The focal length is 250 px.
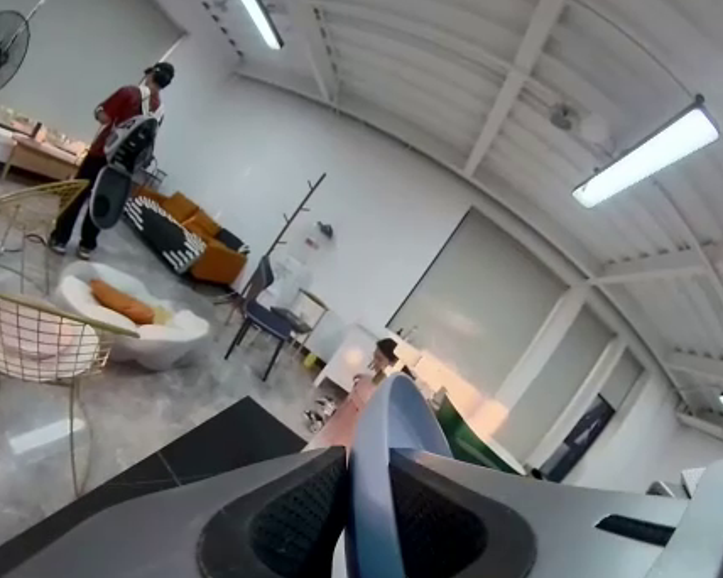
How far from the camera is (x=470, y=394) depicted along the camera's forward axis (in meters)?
2.703

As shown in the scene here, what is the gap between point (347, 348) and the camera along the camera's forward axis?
2307mm

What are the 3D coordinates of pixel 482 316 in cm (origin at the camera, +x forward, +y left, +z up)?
(278.8, -139.0, -29.9)

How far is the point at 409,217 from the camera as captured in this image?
9.492 feet

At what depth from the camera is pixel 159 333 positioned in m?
1.024

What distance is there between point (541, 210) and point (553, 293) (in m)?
1.005

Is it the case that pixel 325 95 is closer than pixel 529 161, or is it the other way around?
pixel 529 161

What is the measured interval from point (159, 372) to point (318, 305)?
1.524 metres

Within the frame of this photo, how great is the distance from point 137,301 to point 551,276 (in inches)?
151.73

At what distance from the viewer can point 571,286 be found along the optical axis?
2.687 metres

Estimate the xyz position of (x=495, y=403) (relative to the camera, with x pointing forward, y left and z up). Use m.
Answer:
(2.651, -1.606, -1.315)

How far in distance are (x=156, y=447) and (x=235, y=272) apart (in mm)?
2381

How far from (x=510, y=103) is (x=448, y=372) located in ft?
8.525

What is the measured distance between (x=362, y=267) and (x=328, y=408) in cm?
153.9

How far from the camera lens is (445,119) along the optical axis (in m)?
2.380

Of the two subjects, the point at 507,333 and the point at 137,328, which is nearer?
the point at 137,328

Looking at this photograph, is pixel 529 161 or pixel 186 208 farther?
pixel 186 208

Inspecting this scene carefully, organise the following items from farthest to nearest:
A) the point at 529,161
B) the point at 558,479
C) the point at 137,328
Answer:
the point at 558,479 → the point at 529,161 → the point at 137,328

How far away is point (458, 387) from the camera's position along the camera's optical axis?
2717mm

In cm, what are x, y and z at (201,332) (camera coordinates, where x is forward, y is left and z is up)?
(129.6, 90.6, -22.6)

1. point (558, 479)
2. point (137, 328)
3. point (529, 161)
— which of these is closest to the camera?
point (137, 328)

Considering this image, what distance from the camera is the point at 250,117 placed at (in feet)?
10.303

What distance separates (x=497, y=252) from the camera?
284.5cm
